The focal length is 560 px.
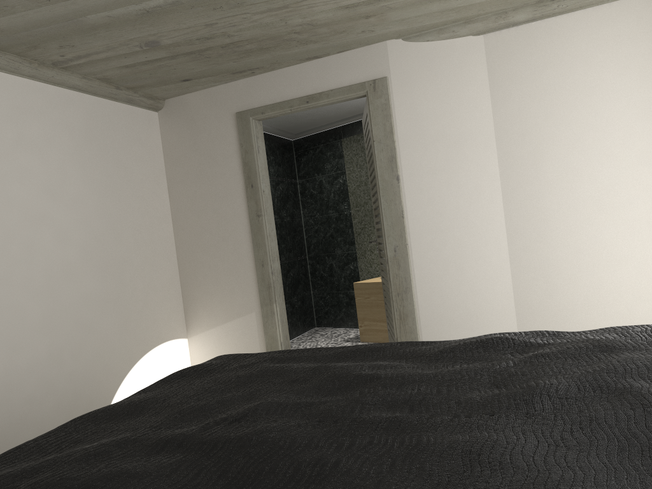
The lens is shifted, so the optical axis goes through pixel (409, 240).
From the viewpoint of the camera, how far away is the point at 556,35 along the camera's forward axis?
13.0 ft

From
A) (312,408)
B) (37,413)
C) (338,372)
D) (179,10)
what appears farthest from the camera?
(37,413)

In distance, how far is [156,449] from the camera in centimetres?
159

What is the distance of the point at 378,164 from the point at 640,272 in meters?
2.09

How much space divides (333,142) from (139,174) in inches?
124

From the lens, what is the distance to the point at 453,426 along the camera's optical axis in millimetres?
1497

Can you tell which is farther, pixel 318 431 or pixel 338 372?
pixel 338 372

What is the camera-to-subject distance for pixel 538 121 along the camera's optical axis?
13.3 feet

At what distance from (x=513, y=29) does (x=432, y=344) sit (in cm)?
258

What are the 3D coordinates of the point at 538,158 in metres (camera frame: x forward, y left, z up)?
(4.07, -0.95, 0.60)

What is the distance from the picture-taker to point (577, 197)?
157 inches

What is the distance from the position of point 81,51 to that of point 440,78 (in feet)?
8.28

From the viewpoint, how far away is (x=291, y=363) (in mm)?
2533

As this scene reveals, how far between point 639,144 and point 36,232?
13.8 feet

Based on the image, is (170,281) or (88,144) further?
(170,281)

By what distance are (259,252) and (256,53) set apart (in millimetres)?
1684

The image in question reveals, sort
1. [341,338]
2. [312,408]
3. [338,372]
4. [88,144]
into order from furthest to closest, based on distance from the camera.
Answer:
[341,338] > [88,144] > [338,372] > [312,408]

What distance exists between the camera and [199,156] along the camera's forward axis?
512 centimetres

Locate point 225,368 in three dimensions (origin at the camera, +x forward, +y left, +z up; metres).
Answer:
(2.59, 0.86, -0.60)

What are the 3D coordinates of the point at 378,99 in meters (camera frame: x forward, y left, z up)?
(4.37, 0.24, 1.11)

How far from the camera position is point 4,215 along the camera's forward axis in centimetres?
364

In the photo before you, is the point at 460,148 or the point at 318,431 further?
the point at 460,148

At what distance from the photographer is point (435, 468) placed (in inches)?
49.4
